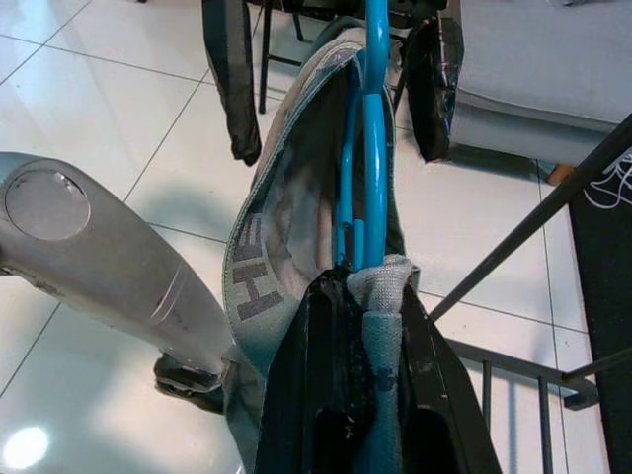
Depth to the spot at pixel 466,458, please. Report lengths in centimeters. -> Approx. 5.9 centimeters.
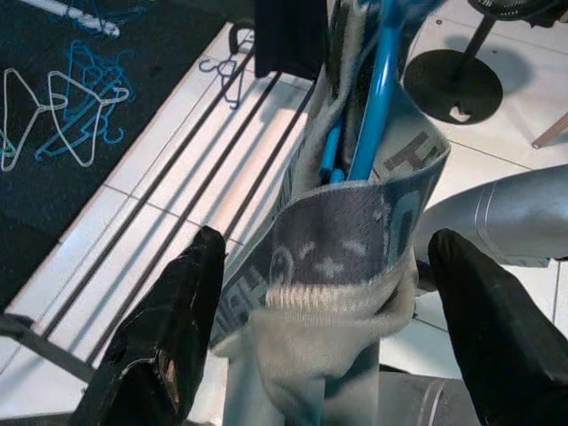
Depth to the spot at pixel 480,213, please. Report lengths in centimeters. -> Approx. 38.2 centimeters.
